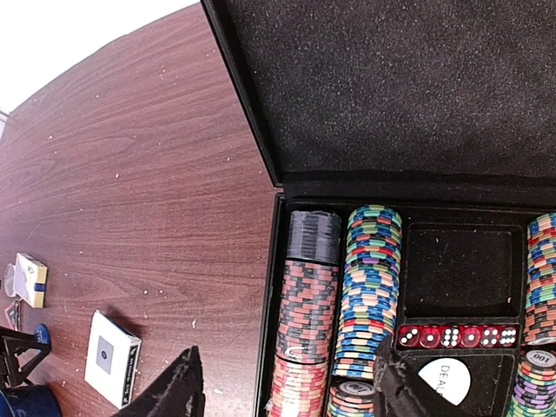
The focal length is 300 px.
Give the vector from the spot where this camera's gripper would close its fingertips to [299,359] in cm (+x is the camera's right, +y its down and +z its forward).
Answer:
(1.0, 4.6, 8.6)

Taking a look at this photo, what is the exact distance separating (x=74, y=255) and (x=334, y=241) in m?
0.338

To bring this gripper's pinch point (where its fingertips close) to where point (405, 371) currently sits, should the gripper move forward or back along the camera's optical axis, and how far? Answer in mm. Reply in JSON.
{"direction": "back", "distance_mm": 23}

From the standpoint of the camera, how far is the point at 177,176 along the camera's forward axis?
29.6cm

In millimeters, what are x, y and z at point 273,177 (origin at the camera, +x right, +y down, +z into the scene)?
(-6, -21, 210)

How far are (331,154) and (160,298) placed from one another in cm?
21.3

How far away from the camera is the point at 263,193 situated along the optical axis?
0.263m

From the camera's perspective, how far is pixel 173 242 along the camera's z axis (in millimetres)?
279

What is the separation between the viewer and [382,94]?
15.1 centimetres

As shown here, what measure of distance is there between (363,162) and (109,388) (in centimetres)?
33.7

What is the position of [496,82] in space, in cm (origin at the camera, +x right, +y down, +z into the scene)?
(11.8, -6.8, 12.3)

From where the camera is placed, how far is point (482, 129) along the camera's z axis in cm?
15.1

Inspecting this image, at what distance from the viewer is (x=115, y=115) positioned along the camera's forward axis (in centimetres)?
35.8

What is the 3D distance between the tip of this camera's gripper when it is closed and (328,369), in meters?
0.117

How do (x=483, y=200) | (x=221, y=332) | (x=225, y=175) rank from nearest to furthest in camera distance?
(x=483, y=200)
(x=221, y=332)
(x=225, y=175)

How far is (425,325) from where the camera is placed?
18.4cm

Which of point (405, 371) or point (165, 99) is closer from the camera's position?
point (405, 371)

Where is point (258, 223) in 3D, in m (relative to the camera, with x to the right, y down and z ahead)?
(-0.021, 0.015, 0.257)

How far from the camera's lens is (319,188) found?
208 mm

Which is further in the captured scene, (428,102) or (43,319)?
(43,319)

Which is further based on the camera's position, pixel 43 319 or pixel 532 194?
pixel 43 319

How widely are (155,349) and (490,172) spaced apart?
1.100ft

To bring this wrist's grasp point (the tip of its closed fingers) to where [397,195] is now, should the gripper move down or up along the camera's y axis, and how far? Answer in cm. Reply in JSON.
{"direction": "up", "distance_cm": 6.2}

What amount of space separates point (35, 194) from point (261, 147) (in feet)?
1.535

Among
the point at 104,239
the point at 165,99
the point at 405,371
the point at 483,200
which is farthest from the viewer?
the point at 165,99

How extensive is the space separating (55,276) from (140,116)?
0.851 feet

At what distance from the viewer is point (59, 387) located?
0.286m
